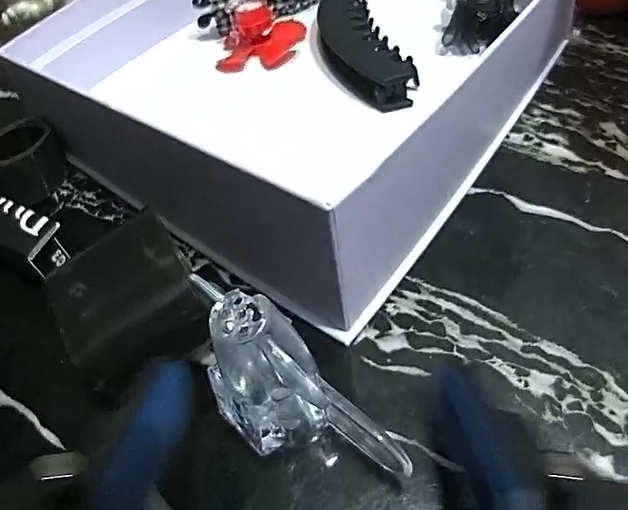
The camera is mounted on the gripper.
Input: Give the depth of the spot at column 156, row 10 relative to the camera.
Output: 27.5 centimetres
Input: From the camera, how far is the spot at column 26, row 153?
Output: 19.8 centimetres
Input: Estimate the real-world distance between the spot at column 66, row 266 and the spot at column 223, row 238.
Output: 5.2 centimetres
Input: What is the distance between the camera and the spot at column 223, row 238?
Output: 16.2 centimetres
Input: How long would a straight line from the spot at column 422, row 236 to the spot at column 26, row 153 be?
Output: 17.5 centimetres
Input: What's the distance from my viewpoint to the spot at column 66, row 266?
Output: 14.1 centimetres
